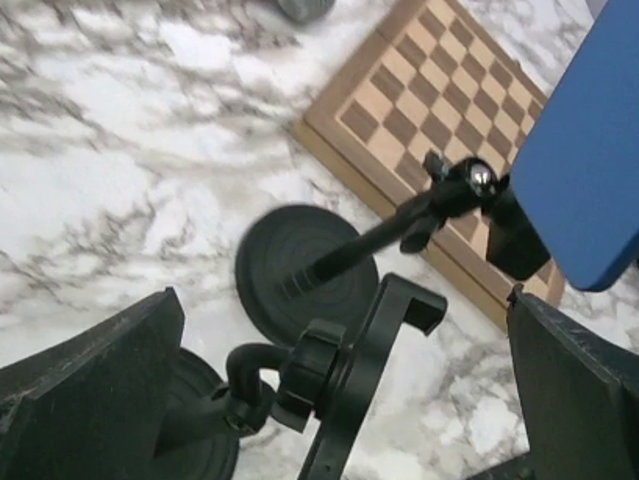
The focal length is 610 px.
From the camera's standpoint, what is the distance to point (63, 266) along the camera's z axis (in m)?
0.36

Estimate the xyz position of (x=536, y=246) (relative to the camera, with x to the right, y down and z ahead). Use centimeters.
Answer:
(10.4, 0.3, 28.4)

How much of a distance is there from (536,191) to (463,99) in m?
0.38

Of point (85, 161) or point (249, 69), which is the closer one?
point (85, 161)

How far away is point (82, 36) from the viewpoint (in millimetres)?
423

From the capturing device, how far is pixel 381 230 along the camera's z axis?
1.198 feet

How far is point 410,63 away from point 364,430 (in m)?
0.33

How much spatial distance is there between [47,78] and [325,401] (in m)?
0.32

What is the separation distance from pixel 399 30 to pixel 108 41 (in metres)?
0.27

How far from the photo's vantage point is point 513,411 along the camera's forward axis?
0.51 meters

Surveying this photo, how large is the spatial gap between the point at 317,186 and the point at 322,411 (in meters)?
0.32

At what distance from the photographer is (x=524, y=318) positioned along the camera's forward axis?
0.434 ft

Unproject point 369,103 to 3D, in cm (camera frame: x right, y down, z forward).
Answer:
(4.2, -11.4, 51.1)

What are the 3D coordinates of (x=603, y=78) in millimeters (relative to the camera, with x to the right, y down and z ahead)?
(97, -55, 199)

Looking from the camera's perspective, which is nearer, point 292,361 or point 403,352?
point 292,361

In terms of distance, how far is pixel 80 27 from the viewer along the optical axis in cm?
42.5

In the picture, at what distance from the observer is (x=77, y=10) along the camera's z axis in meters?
0.43

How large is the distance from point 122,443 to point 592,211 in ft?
0.52

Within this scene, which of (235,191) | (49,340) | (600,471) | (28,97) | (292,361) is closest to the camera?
(600,471)

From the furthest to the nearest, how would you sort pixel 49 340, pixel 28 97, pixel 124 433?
pixel 28 97, pixel 49 340, pixel 124 433

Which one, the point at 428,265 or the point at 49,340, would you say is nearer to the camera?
the point at 49,340

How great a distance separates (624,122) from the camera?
188mm

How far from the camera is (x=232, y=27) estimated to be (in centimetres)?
49.7
